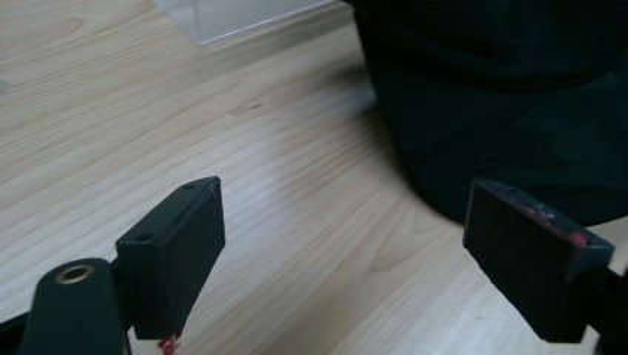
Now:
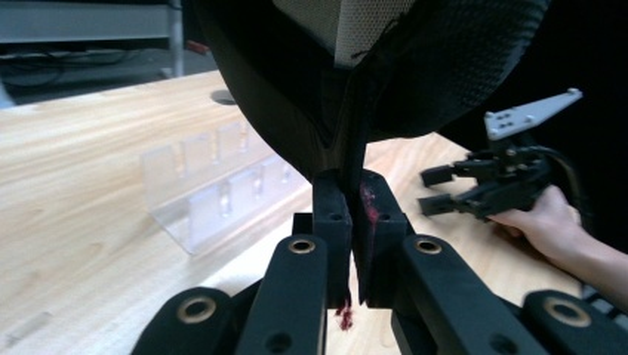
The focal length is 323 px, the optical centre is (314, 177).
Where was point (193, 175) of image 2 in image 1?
out of view
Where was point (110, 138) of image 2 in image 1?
out of view
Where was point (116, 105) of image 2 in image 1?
out of view
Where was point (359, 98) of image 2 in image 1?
moved
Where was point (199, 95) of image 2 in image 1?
out of view
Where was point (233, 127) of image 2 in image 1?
out of view
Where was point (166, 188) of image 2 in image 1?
out of view
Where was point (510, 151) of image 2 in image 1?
out of view
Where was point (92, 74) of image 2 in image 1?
out of view
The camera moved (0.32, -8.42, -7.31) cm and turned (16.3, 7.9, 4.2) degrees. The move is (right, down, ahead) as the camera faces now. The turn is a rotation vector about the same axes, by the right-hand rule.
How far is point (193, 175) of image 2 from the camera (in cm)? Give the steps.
Same point in image 1: out of view, so can't triangulate
Depth by eye: about 31.8 cm
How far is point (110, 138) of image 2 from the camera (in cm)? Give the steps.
Same point in image 1: out of view, so can't triangulate
Depth by eye: about 36.4 cm
